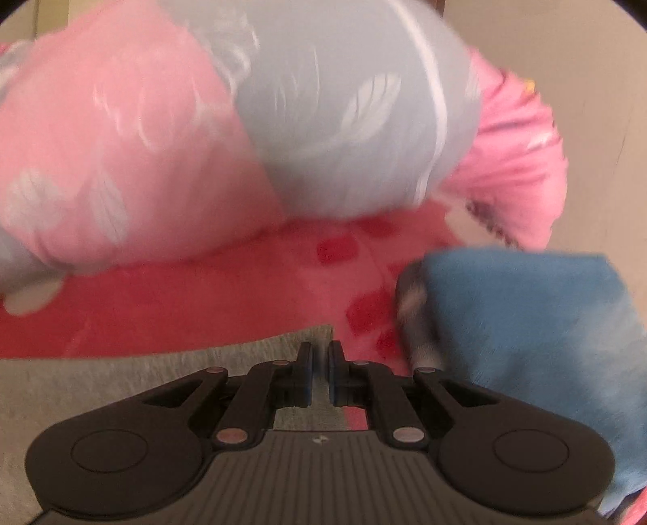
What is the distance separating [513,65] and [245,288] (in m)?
1.36

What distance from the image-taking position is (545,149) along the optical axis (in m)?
0.30

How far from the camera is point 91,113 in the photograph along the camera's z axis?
0.14 meters

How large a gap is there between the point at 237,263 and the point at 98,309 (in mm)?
135

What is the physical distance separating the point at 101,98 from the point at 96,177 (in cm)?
5.6

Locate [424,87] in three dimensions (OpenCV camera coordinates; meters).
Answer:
(0.085, -0.152, 0.198)

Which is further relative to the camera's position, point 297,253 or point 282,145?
point 297,253

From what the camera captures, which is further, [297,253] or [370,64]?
[297,253]

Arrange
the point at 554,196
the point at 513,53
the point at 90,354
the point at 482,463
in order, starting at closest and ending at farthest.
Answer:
the point at 482,463 → the point at 90,354 → the point at 554,196 → the point at 513,53

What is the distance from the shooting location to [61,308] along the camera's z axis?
19.8 centimetres

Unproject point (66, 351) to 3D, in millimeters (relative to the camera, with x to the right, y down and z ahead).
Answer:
(-200, 60, 169)

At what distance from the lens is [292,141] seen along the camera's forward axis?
192 millimetres

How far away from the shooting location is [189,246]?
228mm

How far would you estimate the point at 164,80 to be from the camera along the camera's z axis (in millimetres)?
143

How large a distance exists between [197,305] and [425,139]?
0.773 feet

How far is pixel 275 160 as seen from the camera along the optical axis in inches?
7.77

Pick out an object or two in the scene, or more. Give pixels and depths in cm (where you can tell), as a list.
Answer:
- folded blue garment [526,331]
- pink bedsheet [170,311]: 21.8 cm

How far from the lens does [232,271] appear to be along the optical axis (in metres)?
0.26
